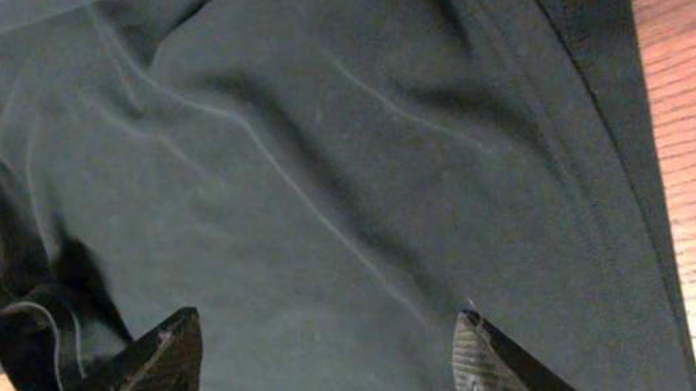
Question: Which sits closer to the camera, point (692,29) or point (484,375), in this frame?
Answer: point (484,375)

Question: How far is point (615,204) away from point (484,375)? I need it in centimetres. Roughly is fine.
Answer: 12 cm

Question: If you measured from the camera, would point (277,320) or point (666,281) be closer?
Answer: point (666,281)

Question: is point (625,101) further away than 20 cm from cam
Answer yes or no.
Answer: no

